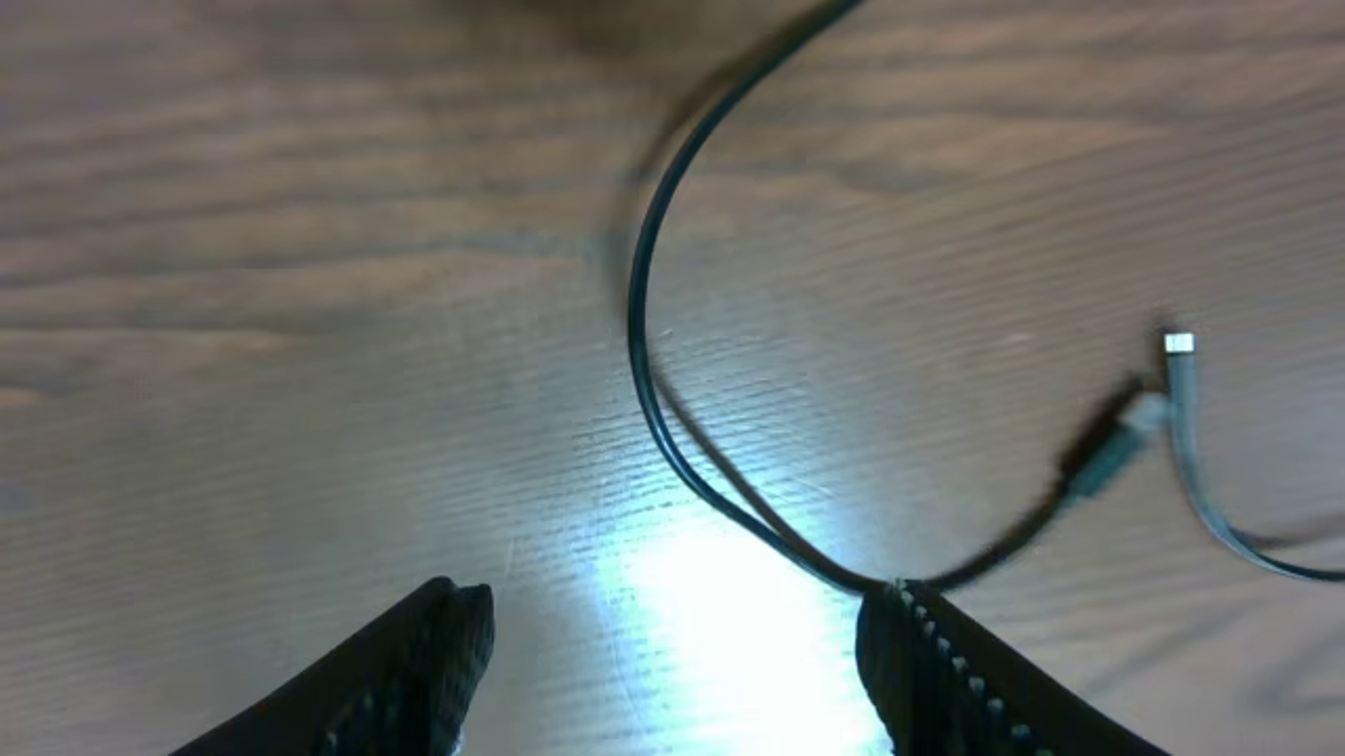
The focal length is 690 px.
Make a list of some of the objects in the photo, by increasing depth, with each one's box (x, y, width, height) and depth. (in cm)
black usb cable: [1162, 330, 183, 252], 22.4 cm
black usb cable: [626, 0, 538, 594], 22.9 cm

